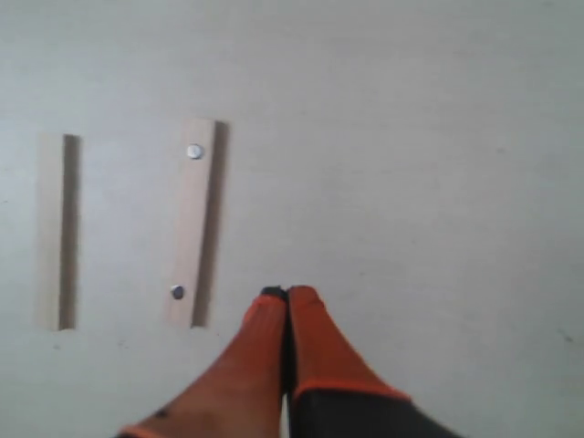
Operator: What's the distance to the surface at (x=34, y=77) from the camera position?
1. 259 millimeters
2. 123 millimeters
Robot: 1. 259 millimeters
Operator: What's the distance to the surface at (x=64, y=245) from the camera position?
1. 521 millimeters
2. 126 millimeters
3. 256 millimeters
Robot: 3. 256 millimeters
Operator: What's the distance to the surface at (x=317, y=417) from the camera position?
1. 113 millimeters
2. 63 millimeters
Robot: 2. 63 millimeters
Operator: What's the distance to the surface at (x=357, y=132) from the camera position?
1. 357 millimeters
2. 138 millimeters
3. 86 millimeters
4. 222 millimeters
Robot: 4. 222 millimeters
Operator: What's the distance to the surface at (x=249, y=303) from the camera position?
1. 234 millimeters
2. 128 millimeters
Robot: 1. 234 millimeters
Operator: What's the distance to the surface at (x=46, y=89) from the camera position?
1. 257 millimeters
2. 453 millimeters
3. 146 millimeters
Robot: 1. 257 millimeters
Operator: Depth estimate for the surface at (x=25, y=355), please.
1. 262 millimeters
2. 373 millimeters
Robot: 1. 262 millimeters
